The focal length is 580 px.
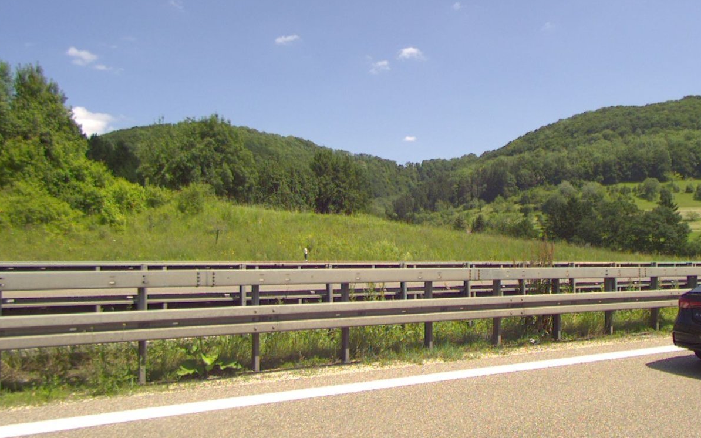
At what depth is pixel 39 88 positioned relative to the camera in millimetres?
44712

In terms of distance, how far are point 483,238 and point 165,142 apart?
31790mm

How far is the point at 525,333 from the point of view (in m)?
9.28

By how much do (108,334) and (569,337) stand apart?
6.84 m

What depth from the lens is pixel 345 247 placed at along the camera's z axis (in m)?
32.5

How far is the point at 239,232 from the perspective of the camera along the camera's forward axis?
31498mm

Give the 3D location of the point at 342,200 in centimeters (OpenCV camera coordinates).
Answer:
(-88, -214, 6979)

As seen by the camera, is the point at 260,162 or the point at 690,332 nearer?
the point at 690,332

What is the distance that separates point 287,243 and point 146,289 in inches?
936

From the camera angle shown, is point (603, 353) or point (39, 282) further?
point (603, 353)

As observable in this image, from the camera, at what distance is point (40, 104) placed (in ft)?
145

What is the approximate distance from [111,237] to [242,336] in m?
22.1

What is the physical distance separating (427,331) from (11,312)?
5362 mm

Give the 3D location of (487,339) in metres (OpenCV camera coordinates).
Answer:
(2.12, 1.79, 8.80)

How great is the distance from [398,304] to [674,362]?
11.5 feet

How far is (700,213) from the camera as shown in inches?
1872

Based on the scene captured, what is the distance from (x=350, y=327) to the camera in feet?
26.3

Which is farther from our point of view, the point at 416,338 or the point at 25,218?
the point at 25,218

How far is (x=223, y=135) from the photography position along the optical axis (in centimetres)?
5863

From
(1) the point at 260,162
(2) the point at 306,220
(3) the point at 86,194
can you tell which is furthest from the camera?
(1) the point at 260,162

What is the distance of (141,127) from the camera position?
55.7 meters

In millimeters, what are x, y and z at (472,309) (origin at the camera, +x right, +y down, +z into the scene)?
(1770, 1251, 8245)

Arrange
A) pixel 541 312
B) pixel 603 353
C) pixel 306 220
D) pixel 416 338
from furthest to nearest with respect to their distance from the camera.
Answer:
pixel 306 220 > pixel 541 312 > pixel 416 338 > pixel 603 353
